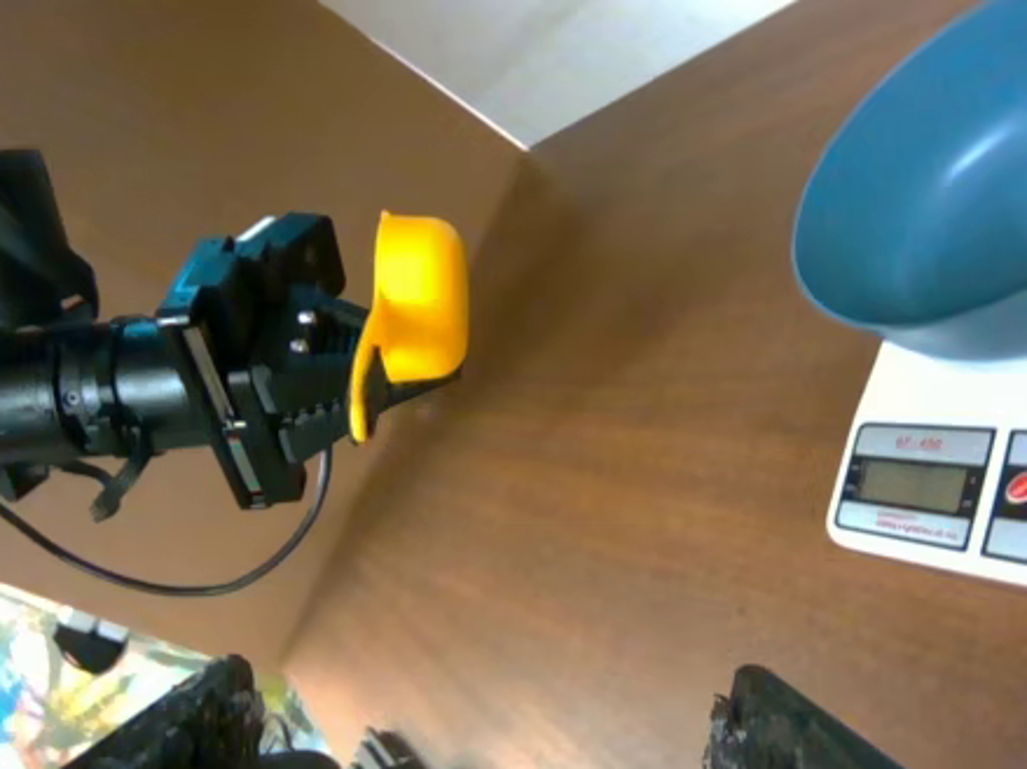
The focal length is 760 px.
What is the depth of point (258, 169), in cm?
96.1
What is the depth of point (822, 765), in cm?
6.8
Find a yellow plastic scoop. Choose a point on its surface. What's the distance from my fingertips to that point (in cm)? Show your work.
Where the fingertips would meet: at (495, 697), depth ≈ 9.5 cm
Yellow plastic scoop: at (417, 319), depth ≈ 27.0 cm
Ahead = object depth − fingertip depth = 27.0 − 9.5 = 17.5 cm
Right of the fingertips ≈ -2.8 cm
Down from the fingertips ≈ -7.0 cm
Distance = √(ahead² + right² + down²) = √(17.5² + (-2.8)² + (-7.0)²) = 19.1 cm
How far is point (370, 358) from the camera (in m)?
0.274
